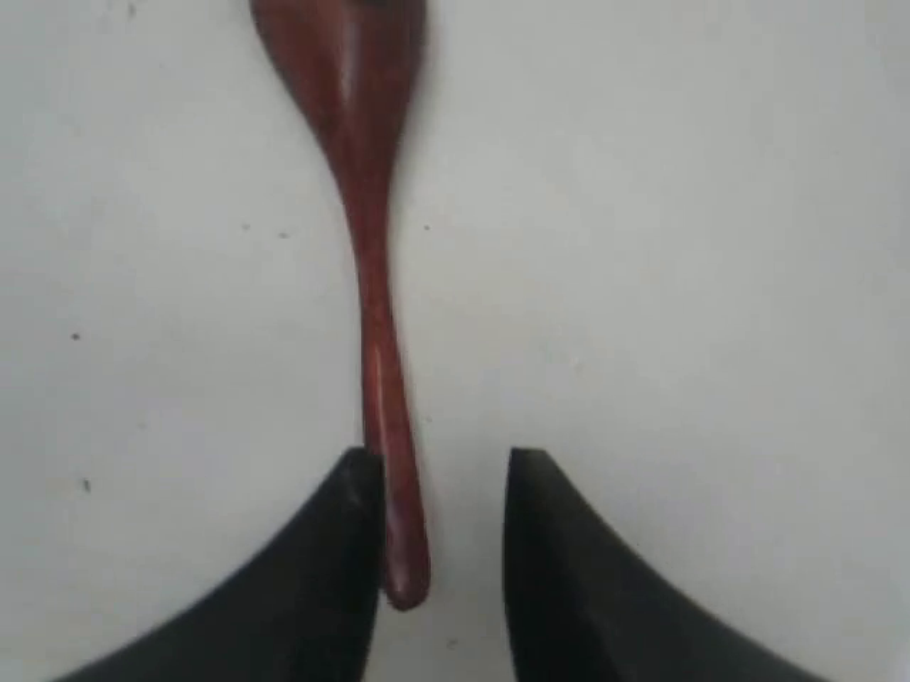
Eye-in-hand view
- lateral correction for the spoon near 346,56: left
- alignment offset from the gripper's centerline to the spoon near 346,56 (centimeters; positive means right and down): [-2, -7]
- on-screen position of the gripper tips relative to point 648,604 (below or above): above
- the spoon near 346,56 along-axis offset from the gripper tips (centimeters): 4
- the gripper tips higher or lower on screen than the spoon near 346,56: lower
